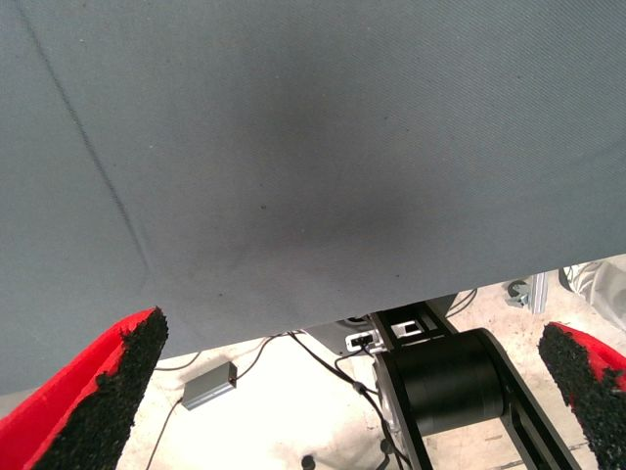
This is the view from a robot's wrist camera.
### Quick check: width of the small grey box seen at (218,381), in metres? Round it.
About 0.10 m

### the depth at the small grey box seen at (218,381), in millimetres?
About 1373 mm

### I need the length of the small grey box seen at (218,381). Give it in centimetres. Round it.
About 22 cm

